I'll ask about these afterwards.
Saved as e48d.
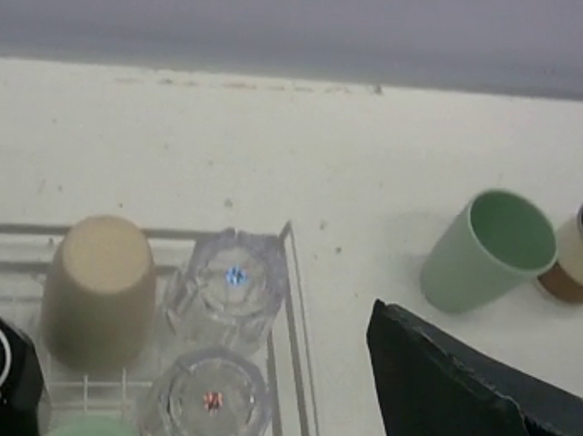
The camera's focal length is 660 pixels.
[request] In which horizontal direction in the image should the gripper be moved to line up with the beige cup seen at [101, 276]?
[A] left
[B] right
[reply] A
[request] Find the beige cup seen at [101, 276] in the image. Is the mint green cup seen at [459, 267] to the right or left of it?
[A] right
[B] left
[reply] A
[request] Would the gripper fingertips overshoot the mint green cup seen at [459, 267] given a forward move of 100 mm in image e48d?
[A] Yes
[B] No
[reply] B
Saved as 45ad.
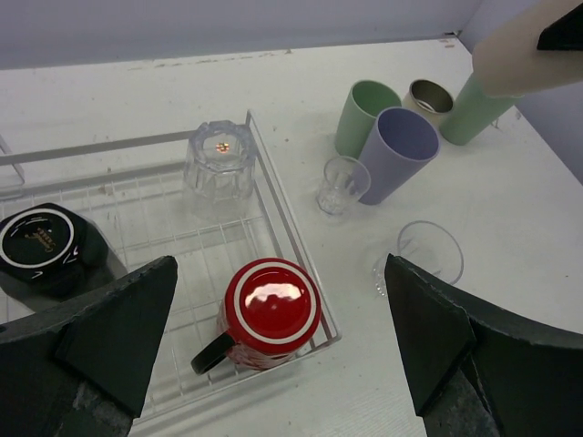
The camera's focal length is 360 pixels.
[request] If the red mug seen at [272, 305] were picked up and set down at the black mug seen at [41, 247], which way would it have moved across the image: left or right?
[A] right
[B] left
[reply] B
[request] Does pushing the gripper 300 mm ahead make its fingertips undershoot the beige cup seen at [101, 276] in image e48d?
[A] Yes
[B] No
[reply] B
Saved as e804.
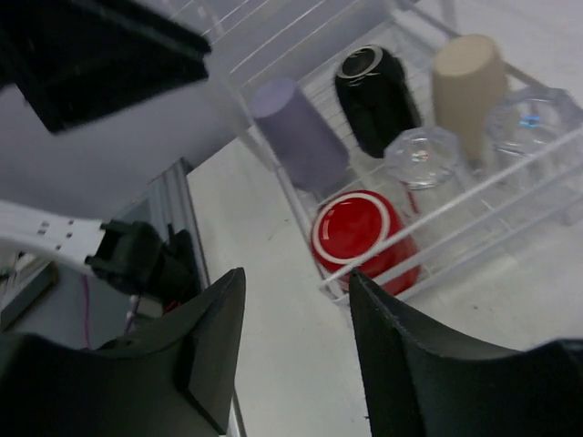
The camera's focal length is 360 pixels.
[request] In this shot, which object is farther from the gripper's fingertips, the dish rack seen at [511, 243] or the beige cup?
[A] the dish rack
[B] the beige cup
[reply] A
